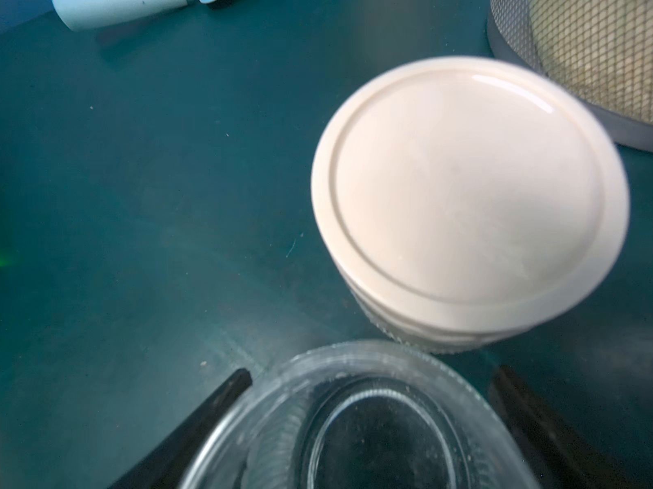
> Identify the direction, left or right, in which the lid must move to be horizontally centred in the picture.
Left
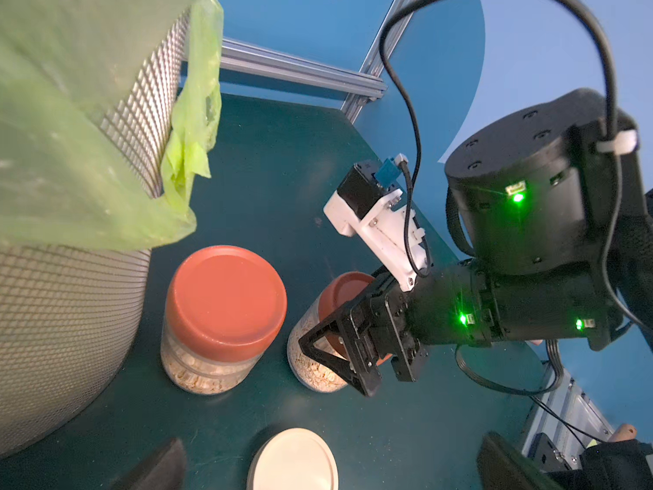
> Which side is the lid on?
Left
